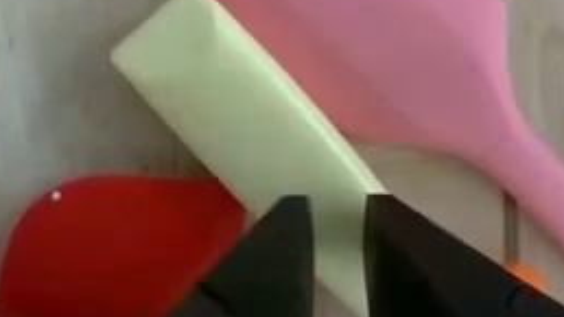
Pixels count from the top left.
Input: Find out if the pink spatula at pixel x=353, y=7 is farther than 2 inches from the camera
Output: yes
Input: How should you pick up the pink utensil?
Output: Grip it by its narrow handle
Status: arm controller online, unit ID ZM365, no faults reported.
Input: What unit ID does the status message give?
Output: ZM365
Input: Tell me if the pale yellow handle at pixel x=243, y=97 is beyond 9 inches from the camera.
Output: no
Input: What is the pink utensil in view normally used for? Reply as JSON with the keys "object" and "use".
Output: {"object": "pink utensil", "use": "stirring, scraping or serving food"}
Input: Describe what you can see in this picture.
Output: I can see a pale green-yellow bar-shaped object lying between a pink utensil and a rounded red object on a light wooden-looking surface, with dark gripper fingers at the bottom edge and a bit of orange at the lower right.
